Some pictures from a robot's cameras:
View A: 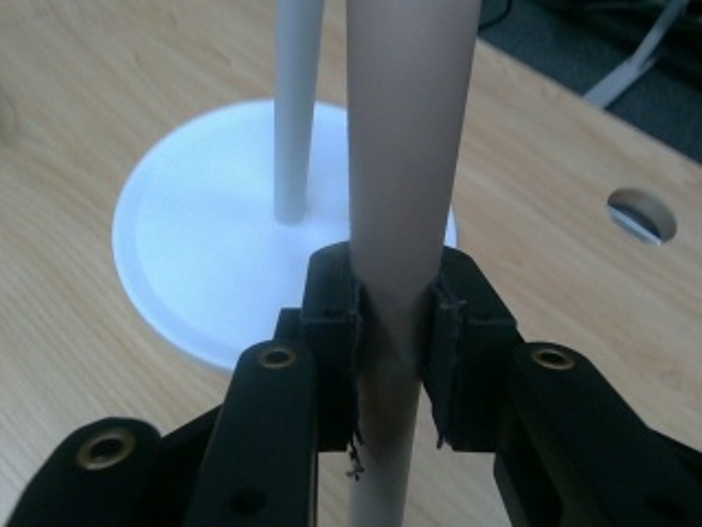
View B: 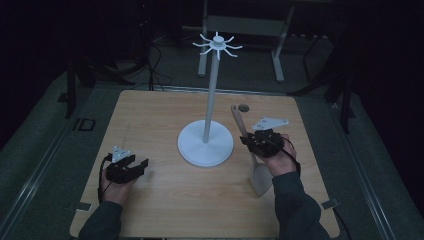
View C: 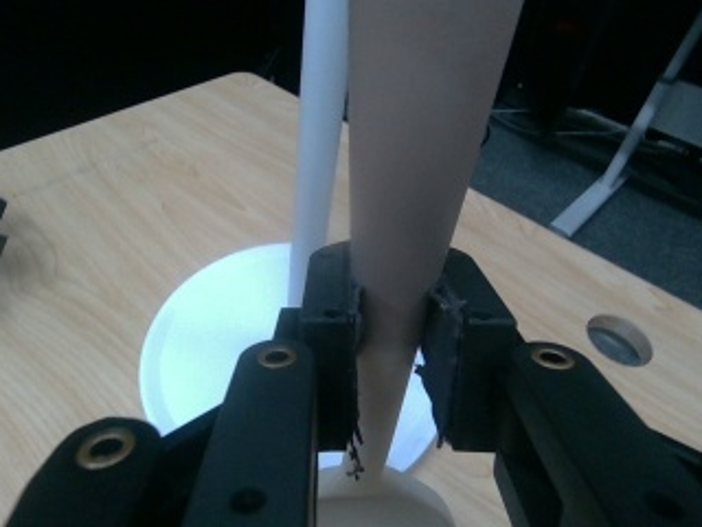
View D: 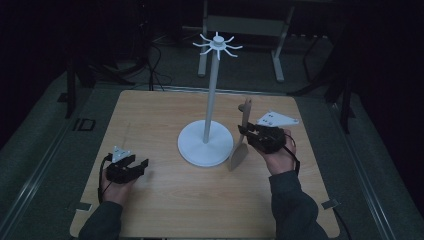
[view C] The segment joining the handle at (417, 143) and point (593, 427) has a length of 4.1 cm.
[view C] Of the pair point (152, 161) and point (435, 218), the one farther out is point (152, 161).
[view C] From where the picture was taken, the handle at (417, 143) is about 6.4 cm away.
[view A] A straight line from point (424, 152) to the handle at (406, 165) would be 0.3 cm long.
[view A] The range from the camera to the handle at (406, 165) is 6.9 cm.
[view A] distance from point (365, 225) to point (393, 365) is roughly 3.0 cm
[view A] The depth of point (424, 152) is 6.8 cm.
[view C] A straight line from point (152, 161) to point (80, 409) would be 27.5 cm long.
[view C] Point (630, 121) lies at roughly 181.5 cm from the camera.
